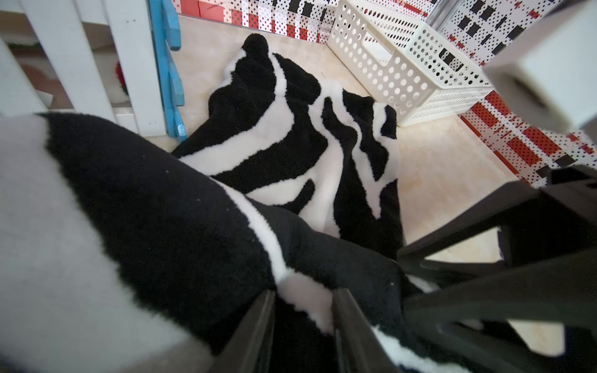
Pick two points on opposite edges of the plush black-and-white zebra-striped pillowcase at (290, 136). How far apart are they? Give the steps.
Physical size ≈ 23.3 cm
Opposite edges: (212, 93), (398, 195)
Size in the image = √((398 − 212)² + (195 − 93)²) = 212 px
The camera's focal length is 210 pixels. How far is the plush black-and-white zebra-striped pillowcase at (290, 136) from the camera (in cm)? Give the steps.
Depth = focal length × physical size / size in the image = 210 × 23.3 / 212 = 23.1 cm
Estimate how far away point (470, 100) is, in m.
0.46
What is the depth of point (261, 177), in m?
0.19
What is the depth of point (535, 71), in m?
0.08
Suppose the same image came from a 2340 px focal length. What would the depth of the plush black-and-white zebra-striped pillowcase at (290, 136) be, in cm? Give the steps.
Depth = focal length × physical size / size in the image = 2340 × 23.3 / 212 = 257.2 cm
